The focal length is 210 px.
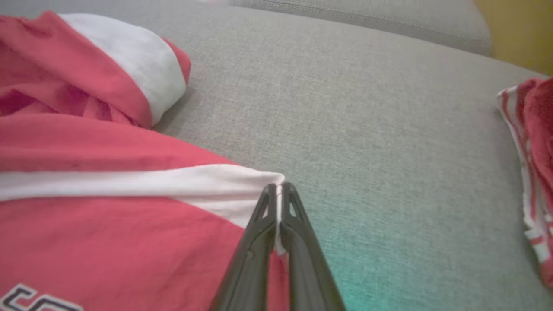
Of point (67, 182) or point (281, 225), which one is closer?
point (281, 225)

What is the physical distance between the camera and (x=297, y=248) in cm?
6.9

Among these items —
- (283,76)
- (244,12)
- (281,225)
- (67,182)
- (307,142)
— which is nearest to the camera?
(281,225)

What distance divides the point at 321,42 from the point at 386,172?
0.527ft

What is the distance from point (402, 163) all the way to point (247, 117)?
110mm

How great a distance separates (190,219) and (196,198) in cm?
1.1

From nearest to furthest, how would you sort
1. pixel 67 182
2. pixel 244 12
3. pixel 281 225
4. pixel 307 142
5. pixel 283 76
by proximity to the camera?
1. pixel 281 225
2. pixel 67 182
3. pixel 307 142
4. pixel 283 76
5. pixel 244 12

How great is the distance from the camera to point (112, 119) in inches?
4.63

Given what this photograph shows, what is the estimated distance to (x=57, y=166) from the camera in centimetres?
10.3

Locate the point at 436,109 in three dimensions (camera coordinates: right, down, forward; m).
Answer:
(0.133, -0.053, 0.173)

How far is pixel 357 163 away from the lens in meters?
0.14

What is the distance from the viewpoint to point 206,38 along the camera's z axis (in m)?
0.21

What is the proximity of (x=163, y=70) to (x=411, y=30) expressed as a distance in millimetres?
445

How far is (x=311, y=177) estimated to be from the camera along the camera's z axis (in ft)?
0.43

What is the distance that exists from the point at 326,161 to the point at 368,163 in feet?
0.09

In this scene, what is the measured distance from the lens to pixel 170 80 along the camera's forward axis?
0.450 ft

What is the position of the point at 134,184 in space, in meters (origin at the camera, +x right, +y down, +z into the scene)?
(-0.071, 0.006, 0.104)

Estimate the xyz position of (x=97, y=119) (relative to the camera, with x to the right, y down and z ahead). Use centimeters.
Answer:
(-10.2, -3.0, 11.8)

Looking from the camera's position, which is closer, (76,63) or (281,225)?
(281,225)

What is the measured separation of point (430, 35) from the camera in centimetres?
37.5

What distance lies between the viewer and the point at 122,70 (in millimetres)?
116
